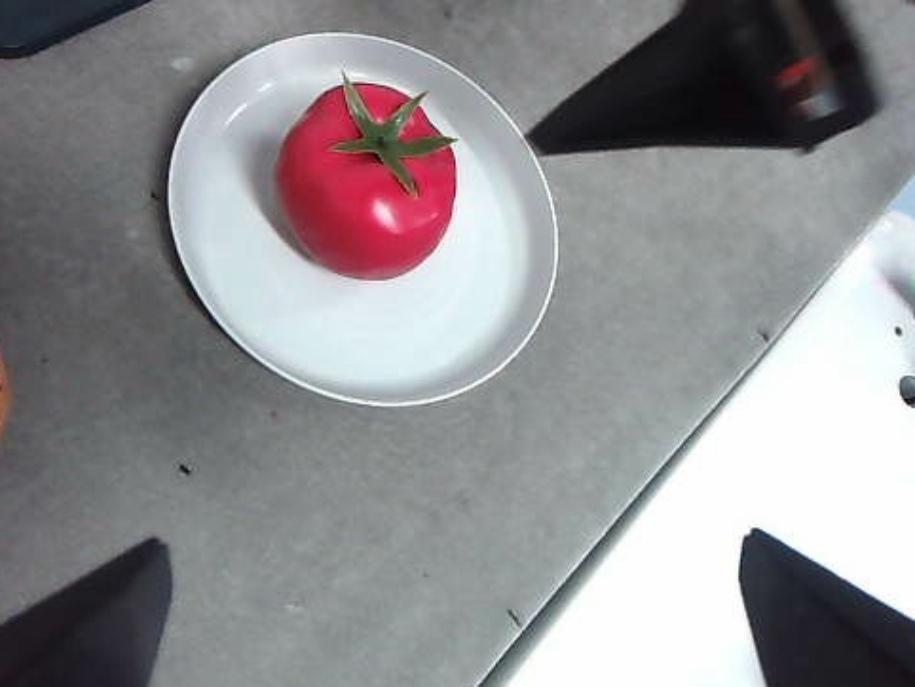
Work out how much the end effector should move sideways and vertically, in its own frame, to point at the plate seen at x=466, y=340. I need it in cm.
Right: 0.2 cm, then down: 7.1 cm
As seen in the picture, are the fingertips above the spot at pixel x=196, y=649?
Yes
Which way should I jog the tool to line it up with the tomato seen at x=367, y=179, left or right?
Left
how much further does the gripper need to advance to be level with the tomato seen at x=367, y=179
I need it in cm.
25.5 cm
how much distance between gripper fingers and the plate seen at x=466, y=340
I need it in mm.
296 mm
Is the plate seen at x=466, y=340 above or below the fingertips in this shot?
Above
